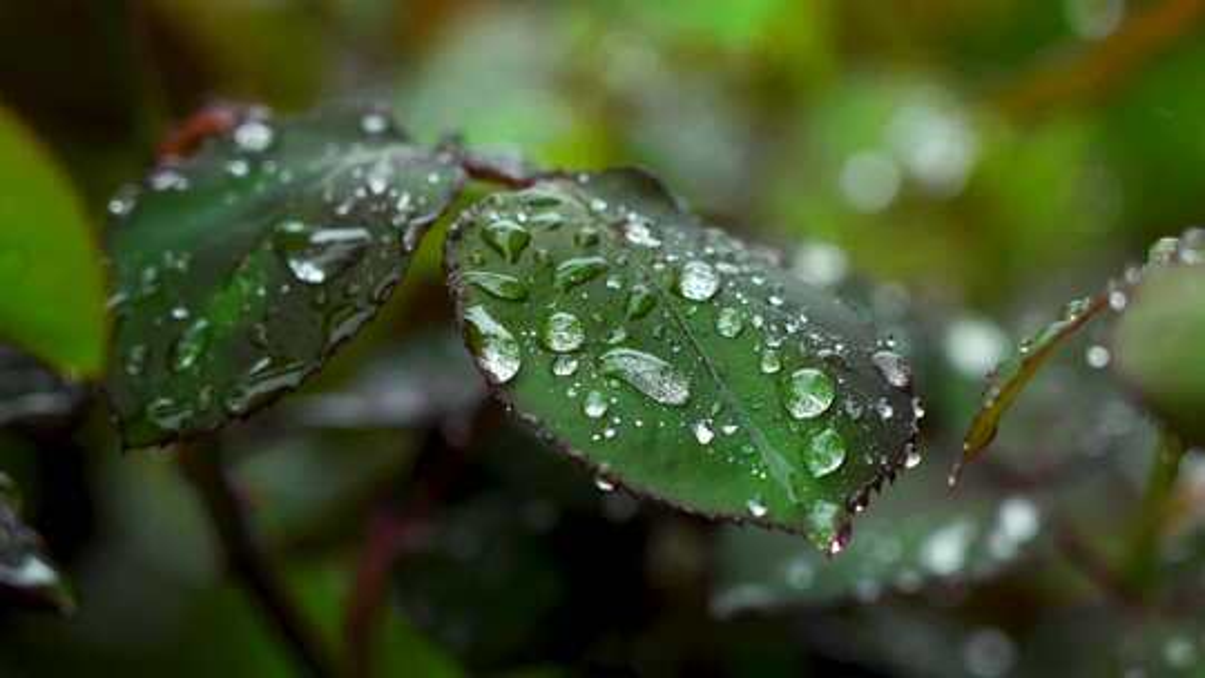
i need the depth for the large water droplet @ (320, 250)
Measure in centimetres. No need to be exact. 21
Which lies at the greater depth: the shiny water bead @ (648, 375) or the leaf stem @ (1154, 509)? leaf stem
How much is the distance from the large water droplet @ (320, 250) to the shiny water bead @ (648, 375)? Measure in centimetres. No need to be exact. 4
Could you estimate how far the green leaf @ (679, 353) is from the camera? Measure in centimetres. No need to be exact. 19
